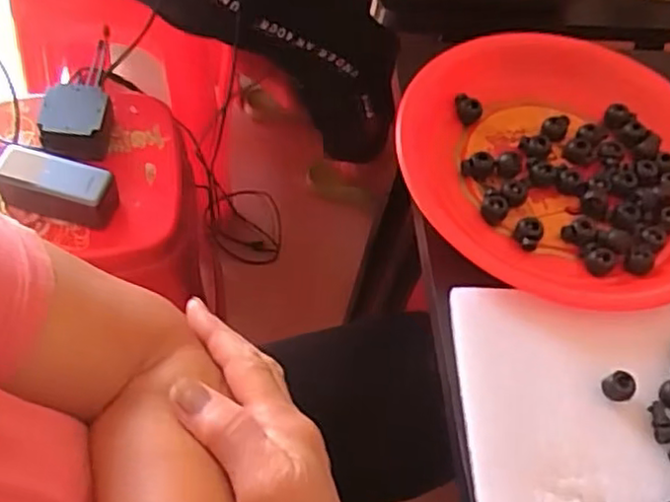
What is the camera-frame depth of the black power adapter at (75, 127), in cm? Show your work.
Edges: (74, 83), (74, 159)
True size across the line of sight ≈ 9.3 cm
Size in the image = 159 - 83 = 76 px
Focal length ≈ 670 px
Distance = focal length · true size / size in the image = 670 · 9.3 / 76 = 82.0 cm
